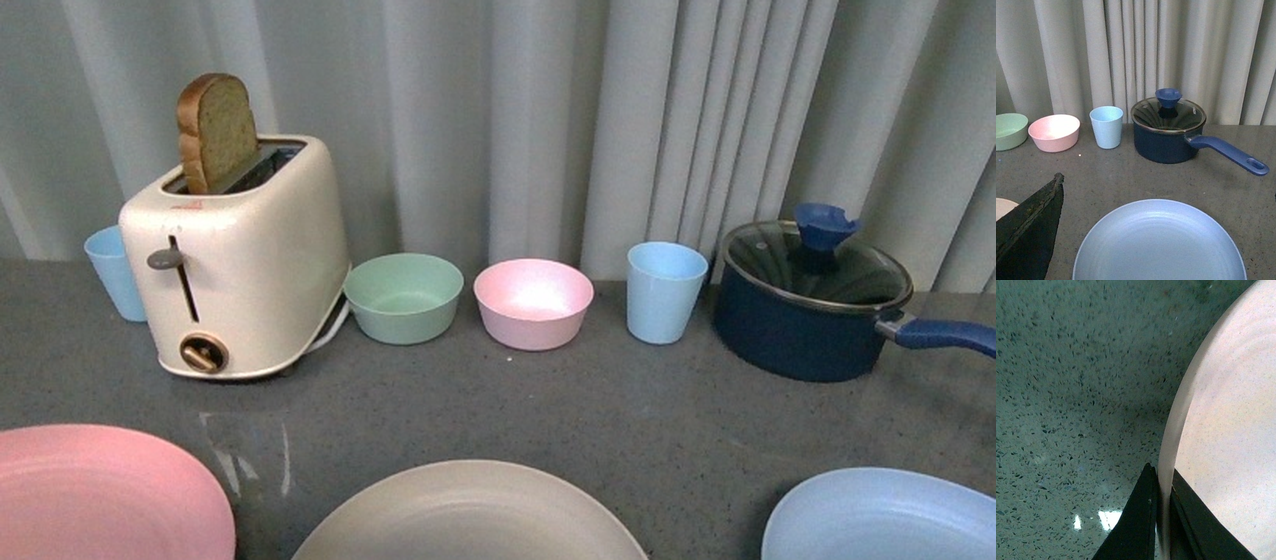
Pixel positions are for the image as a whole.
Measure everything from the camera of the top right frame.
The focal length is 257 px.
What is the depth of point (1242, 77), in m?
0.64
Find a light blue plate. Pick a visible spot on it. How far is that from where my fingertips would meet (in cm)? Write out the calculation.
Where the fingertips would meet: pixel (1167, 185), depth ≈ 10.0 cm
Light blue plate: pixel (1159, 244), depth ≈ 37.6 cm
Forward = object depth − fingertip depth = 37.6 − 10.0 = 27.6 cm
Right of the fingertips ≈ 1.1 cm
Down from the fingertips ≈ 14.9 cm
Straight-line distance = √(forward² + right² + down²) = √(27.6² + 1.1² + 14.9²) = 31.4 cm
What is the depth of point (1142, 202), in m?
0.42
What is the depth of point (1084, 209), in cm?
44.4
